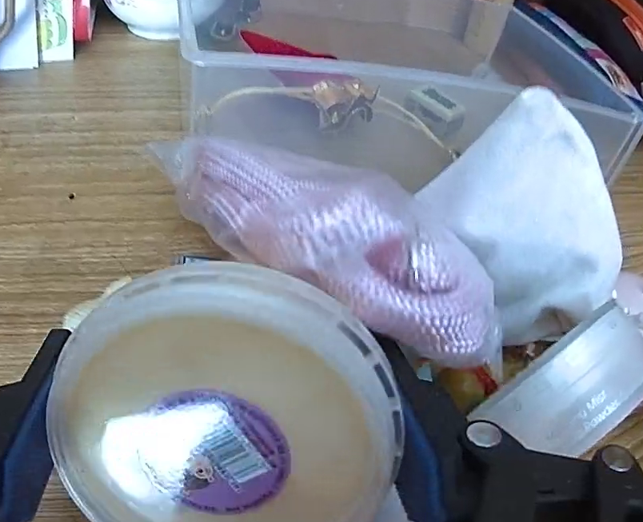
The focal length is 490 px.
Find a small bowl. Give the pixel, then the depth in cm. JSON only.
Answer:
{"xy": [142, 6], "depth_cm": 27.3}

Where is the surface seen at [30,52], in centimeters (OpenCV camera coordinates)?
(-17.7, -12.9, 24.6)

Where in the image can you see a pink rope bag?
(341, 237)

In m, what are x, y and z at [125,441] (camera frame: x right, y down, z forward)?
(-0.036, 0.035, 0.084)

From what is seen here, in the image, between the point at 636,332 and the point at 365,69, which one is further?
the point at 365,69

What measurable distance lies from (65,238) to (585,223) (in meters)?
0.19

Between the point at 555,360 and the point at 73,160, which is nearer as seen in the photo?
the point at 555,360

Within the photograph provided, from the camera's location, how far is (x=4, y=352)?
0.14 meters

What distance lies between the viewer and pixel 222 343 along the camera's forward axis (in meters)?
0.09

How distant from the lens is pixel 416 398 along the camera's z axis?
0.306 feet

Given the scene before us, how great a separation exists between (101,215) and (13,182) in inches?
1.89

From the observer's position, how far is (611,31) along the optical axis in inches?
14.60

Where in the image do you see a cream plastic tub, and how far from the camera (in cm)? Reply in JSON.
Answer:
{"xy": [225, 420], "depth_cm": 8.8}

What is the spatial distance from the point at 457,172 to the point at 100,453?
0.12 m

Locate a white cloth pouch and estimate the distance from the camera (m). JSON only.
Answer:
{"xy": [534, 206], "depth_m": 0.143}

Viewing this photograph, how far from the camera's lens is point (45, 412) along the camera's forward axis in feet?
0.27

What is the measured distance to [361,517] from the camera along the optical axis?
86 mm

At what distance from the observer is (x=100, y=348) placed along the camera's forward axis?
0.09 m

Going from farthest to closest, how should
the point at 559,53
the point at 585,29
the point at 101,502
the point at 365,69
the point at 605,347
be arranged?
the point at 585,29 > the point at 559,53 > the point at 365,69 > the point at 605,347 > the point at 101,502

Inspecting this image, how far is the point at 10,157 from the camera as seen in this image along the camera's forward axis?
196 millimetres
